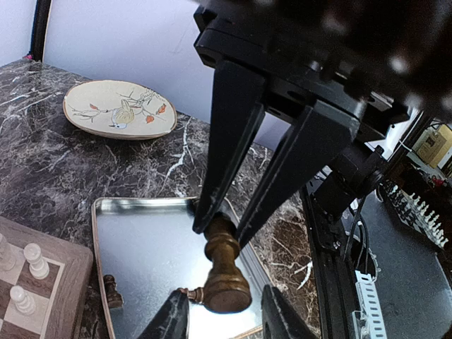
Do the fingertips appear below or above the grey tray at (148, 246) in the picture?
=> Below.
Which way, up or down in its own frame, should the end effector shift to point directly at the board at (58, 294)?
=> Down.
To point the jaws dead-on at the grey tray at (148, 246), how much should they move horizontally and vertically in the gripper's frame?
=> 8cm to the left / 8cm down.
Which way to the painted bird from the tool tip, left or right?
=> Left.
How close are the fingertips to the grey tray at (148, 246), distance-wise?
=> Roughly 16cm.
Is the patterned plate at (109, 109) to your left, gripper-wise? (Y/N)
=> Y.
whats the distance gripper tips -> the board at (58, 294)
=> Roughly 14cm.
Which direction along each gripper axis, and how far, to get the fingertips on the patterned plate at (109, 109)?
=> 19cm to the left / 3cm up / 32cm forward.
